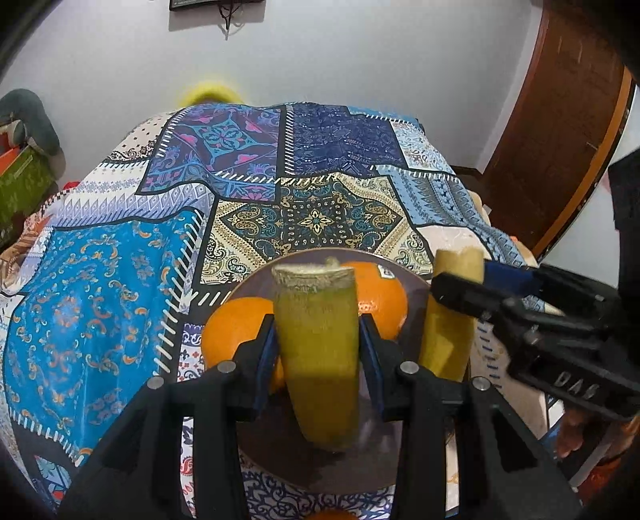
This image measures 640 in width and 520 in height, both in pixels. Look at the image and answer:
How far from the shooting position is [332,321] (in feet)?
0.285

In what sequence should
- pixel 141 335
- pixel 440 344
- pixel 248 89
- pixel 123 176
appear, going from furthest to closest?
pixel 248 89 > pixel 123 176 > pixel 141 335 > pixel 440 344

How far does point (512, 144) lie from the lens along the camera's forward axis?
1343 mm

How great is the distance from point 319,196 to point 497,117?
6.898ft

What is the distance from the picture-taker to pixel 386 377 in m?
0.075

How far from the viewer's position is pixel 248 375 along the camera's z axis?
7.5 cm

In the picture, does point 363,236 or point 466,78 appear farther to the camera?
point 466,78

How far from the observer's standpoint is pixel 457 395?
0.062 meters

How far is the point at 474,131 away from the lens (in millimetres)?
1452

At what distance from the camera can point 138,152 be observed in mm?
265

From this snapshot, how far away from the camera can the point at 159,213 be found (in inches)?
9.10

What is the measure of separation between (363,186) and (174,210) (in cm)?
23.9

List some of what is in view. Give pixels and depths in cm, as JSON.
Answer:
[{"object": "brown plate", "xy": [280, 461], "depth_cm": 10.7}]

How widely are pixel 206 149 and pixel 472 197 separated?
45.1 cm

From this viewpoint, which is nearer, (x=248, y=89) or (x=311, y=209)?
(x=311, y=209)

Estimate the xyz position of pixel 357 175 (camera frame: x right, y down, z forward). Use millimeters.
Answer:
(51, -118, 333)

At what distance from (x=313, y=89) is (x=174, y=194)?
1.068 m

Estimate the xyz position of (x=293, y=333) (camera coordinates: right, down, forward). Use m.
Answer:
(-0.010, 0.028, 0.088)
